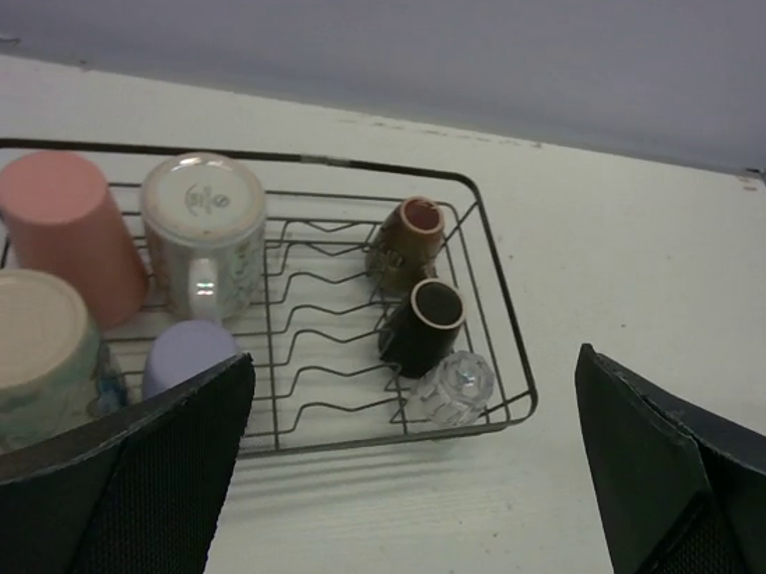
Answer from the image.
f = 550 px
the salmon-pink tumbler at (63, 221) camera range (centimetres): 33.7
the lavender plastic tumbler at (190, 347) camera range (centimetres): 34.5
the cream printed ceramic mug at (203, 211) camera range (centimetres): 38.2
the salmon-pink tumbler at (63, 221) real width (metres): 0.071
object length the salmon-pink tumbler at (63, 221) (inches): 5.6
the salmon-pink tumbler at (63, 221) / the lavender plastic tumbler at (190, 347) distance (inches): 4.4
